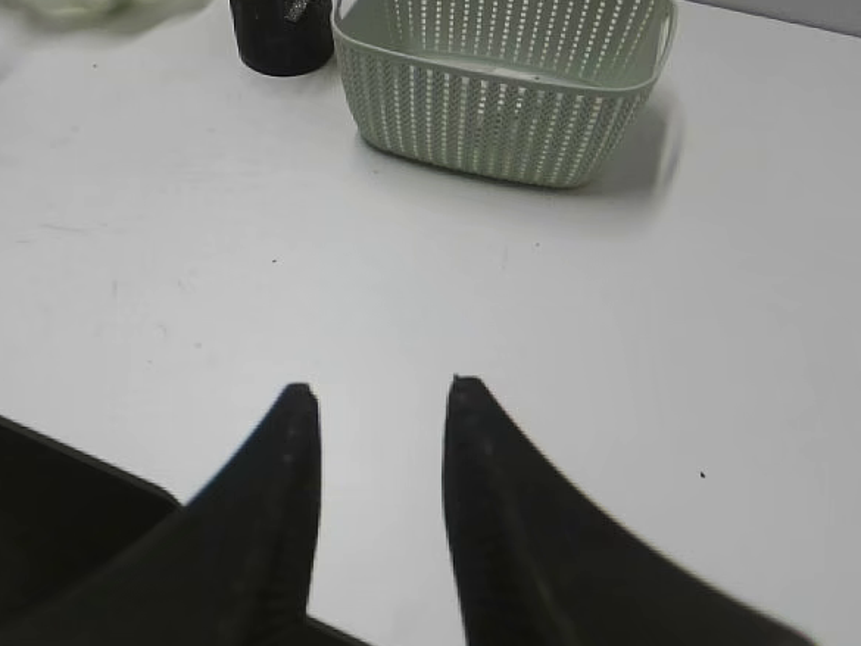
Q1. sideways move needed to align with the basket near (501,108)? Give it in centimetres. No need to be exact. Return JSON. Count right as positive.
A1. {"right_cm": 7}

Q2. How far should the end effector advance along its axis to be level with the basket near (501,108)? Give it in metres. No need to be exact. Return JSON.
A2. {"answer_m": 0.33}

